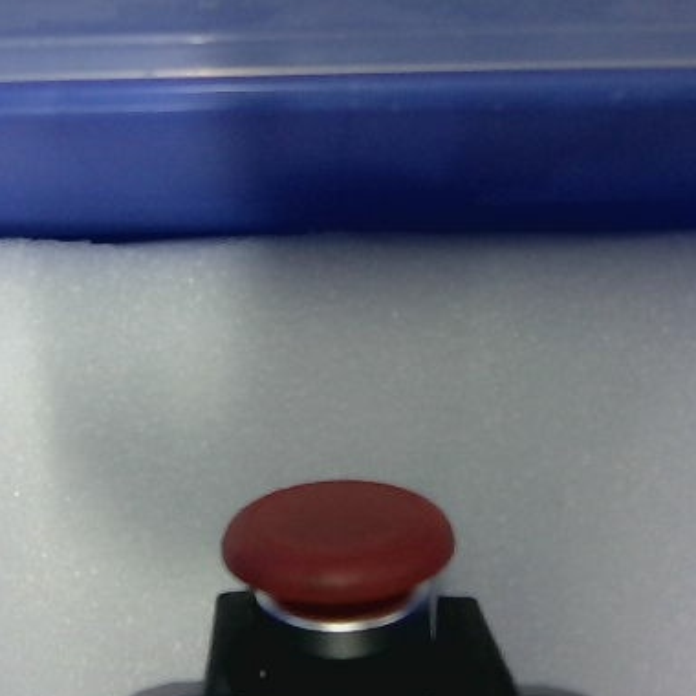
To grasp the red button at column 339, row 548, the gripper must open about 3.8 centimetres.
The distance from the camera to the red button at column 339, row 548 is 13.5 centimetres.
